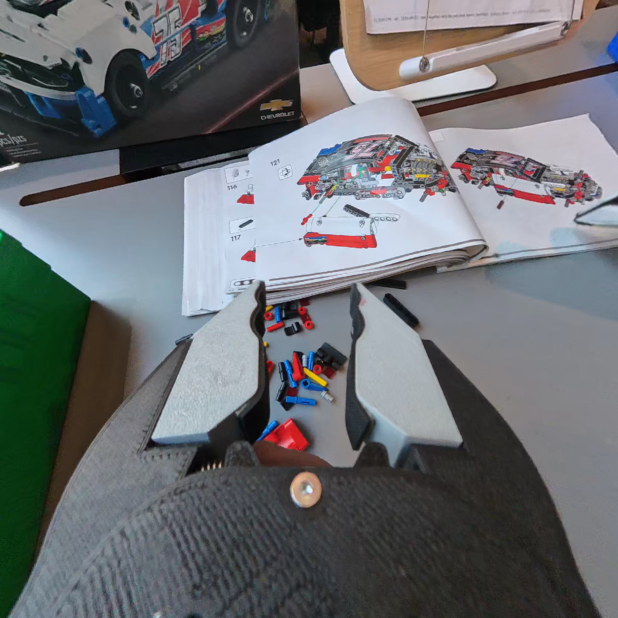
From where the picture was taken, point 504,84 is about 0.39 meters away.
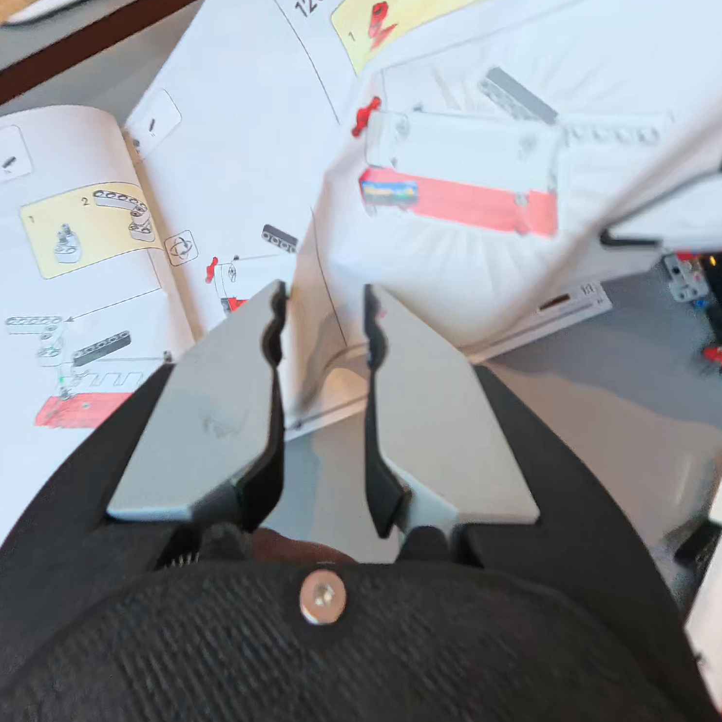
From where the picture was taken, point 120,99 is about 0.21 meters away.
